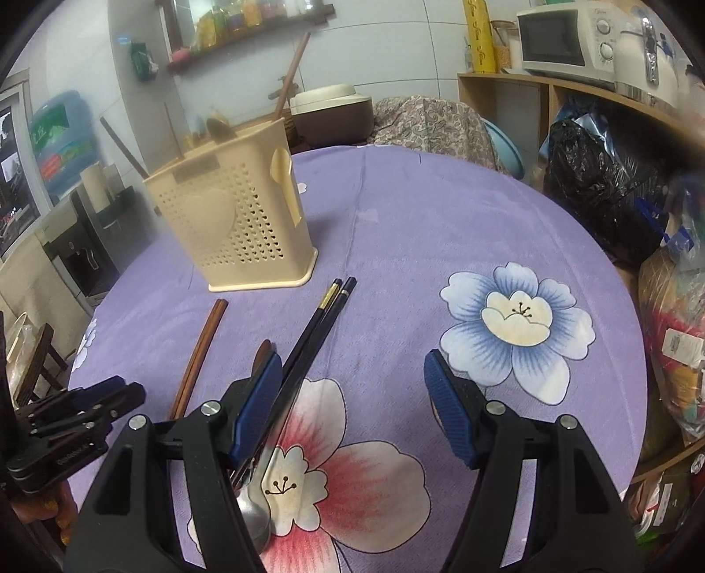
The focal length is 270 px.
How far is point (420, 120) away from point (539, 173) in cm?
51.3

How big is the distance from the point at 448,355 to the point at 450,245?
133 mm

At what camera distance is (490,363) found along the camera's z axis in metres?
0.169

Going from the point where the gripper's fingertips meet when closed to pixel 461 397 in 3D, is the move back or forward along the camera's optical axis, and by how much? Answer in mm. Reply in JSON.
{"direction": "back", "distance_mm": 49}

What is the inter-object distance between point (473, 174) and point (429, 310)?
0.302 metres

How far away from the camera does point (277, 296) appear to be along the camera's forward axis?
10.38 inches

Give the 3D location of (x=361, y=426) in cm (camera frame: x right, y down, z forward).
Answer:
(0.5, 9.1, 15.7)

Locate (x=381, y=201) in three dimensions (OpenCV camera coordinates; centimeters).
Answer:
(4.0, -11.6, 36.6)

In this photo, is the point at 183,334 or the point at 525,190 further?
the point at 525,190

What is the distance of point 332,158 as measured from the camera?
545 mm

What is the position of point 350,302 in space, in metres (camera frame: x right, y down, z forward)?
(-0.002, 0.015, 0.239)

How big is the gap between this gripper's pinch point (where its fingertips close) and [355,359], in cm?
7.0

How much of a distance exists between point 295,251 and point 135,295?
302 millimetres

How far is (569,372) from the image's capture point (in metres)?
0.143

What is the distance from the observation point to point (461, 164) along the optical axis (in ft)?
1.404

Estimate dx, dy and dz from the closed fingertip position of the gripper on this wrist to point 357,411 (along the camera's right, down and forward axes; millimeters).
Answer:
(2, 47, 36)

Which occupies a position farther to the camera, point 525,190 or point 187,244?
point 525,190

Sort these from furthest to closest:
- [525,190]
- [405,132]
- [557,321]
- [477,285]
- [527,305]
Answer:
[405,132]
[525,190]
[477,285]
[527,305]
[557,321]

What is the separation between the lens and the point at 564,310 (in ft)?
0.592

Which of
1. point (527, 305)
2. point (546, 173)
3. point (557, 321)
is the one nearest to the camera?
point (557, 321)

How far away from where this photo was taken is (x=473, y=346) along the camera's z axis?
183mm

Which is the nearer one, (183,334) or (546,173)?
(183,334)

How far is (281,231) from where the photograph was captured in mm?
230

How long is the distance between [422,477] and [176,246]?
1.619 ft

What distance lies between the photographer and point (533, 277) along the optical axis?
0.215 metres

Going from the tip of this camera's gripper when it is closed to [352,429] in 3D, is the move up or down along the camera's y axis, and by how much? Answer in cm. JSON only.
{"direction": "down", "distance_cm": 5.6}
